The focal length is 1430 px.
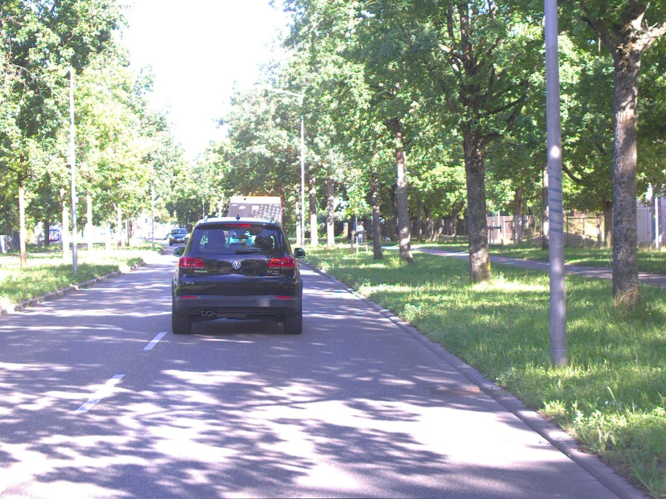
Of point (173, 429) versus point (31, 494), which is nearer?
point (31, 494)

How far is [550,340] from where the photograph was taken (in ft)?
54.2

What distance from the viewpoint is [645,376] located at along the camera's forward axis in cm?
1246

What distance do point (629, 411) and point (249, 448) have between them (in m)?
2.78

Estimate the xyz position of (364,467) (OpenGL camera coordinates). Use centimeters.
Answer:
(20, -141, -925)

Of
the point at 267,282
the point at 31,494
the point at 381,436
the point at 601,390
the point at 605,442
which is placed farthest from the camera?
the point at 267,282

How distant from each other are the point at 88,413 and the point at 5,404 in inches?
50.3

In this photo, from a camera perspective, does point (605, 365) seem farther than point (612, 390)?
Yes

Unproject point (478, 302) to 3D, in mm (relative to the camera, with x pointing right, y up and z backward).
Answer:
(2574, -938, -25216)

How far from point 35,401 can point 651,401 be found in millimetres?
5445

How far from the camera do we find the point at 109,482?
860 centimetres

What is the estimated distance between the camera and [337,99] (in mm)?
47229

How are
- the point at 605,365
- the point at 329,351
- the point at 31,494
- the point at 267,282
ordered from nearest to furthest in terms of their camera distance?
the point at 31,494 → the point at 605,365 → the point at 329,351 → the point at 267,282

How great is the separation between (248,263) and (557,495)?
435 inches

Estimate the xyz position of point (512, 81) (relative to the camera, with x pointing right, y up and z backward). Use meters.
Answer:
(3.84, 3.58, -30.63)

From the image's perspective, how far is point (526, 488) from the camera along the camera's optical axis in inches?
336

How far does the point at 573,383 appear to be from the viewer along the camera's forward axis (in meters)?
12.3

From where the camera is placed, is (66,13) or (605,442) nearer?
(605,442)

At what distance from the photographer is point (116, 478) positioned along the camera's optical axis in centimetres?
872

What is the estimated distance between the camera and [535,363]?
14.3 meters

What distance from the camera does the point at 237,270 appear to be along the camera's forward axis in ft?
62.1

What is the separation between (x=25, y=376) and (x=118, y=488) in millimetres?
6943

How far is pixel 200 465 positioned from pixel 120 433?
1.74 metres
